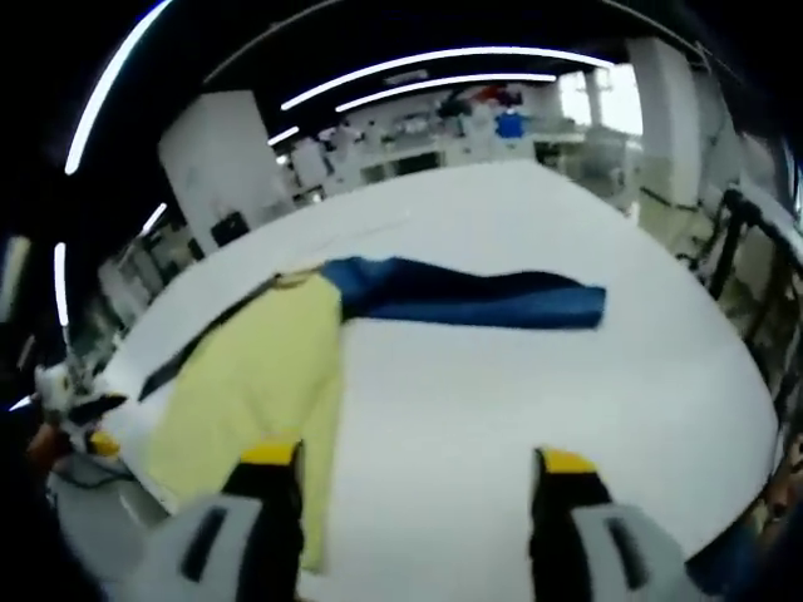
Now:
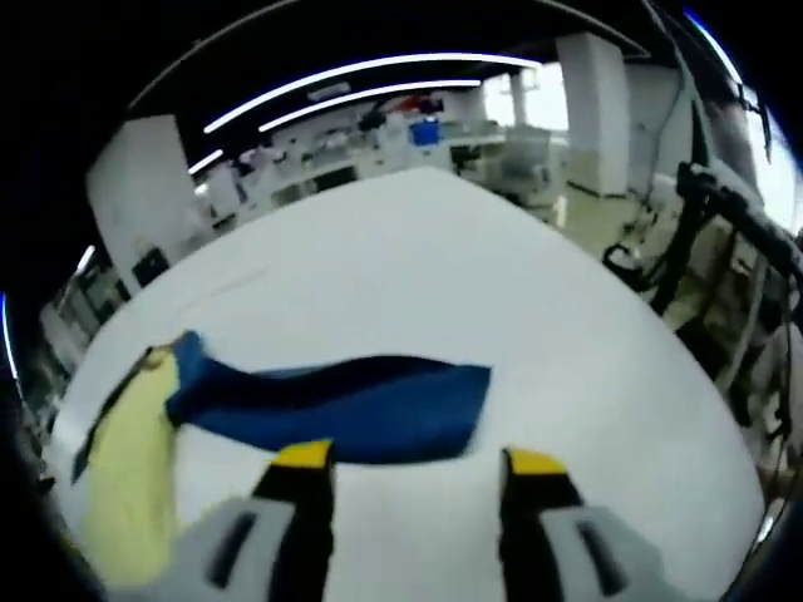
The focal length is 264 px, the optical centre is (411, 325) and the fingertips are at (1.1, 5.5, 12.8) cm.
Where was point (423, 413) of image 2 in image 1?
[567, 303]
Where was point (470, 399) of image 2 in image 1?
[596, 300]
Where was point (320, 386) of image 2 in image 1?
[487, 289]
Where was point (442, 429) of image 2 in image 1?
[578, 313]
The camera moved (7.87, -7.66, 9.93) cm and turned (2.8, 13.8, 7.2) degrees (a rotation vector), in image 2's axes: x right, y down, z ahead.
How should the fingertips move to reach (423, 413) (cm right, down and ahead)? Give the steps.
Match in image 1: (567, 303)
Lens distortion: too large to triangulate
Depth by eye ≈ 15.1 cm
Right of the camera ≈ 0.7 cm
Down from the camera ≈ 5.2 cm
Offset = (right, down, depth) - fingertips = (0.7, 5.2, 15.1) - (1.1, 5.5, 12.8) = (-0.4, -0.3, 2.3) cm
Between the fingers? no
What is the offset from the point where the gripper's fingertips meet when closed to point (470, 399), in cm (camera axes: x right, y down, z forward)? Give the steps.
Match in image 1: (596, 300)
Lens distortion: too large to triangulate
Depth by eye ≈ 15.2 cm
Right of the camera ≈ 3.6 cm
Down from the camera ≈ 4.5 cm
Offset = (right, down, depth) - fingertips = (3.6, 4.5, 15.2) - (1.1, 5.5, 12.8) = (2.5, -1.0, 2.4) cm
Between the fingers? no
